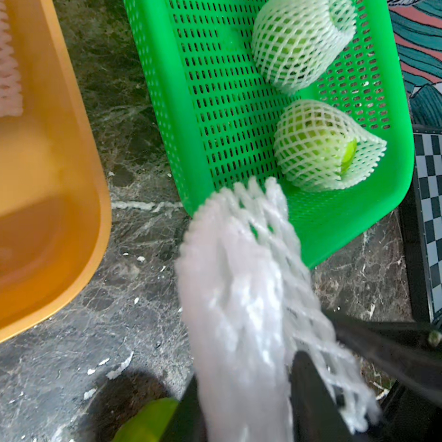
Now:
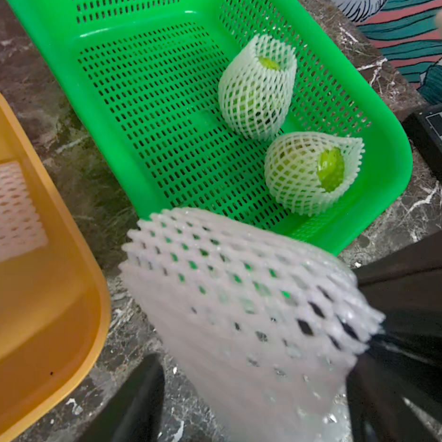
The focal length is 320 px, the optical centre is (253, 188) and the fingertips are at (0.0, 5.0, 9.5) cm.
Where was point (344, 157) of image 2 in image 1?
[359, 152]
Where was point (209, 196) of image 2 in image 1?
[215, 129]
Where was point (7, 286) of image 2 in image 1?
out of view
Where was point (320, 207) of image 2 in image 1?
[323, 189]
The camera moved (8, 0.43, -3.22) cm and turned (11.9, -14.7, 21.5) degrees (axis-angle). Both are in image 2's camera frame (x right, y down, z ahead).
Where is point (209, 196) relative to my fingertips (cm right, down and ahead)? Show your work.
Match in image 1: (215, 129)
Lens distortion: small
Without the rotation = (215, 129) rotated by (-11.9, 14.7, -21.5) degrees = (289, 197)
Shift in x = 289 - 209 = 80 px
Pixels from centre = 289 - 253 = 36 px
Depth = (focal length · move right - pixels from centre · move ahead) / shift = (320 · 8 - 36 · (-3.22)) / 80 = (2560 - (-115.92)) / 80 = 2675.92 / 80 = 33.4 cm
Right of the camera = (x - centre x) · depth / focal length = (209 - 253) · 33.4 / 320 = -4.6 cm
Down from the camera = (y - centre y) · depth / focal length = (196 - 188) · 33.4 / 320 = 0.8 cm
Offset = (right, down, depth) - fingertips = (-4.6, 0.8, 33.4) - (0.0, 5.0, 9.5) = (-4.6, -4.2, 23.9) cm
Between the fingers? no
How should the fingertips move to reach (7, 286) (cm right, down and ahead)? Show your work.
Match in image 1: out of view, so can't triangulate
Estimated depth ≈ 24.6 cm
Right of the camera ≈ -18.9 cm
Down from the camera ≈ 7.1 cm
Offset = (right, down, depth) - fingertips = (-18.9, 7.1, 24.6) - (0.0, 5.0, 9.5) = (-18.9, 2.1, 15.1) cm
Between the fingers? no
